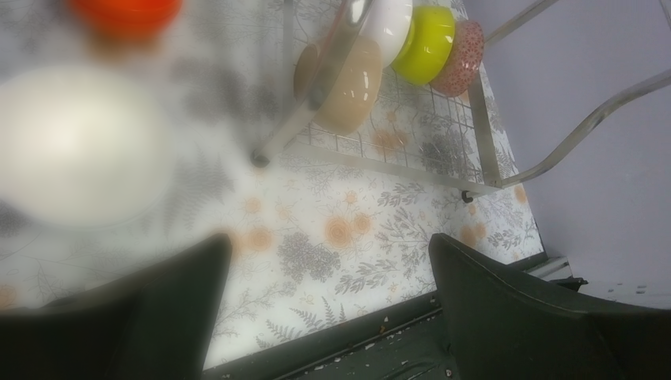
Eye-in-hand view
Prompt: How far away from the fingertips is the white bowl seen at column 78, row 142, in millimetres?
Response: 251

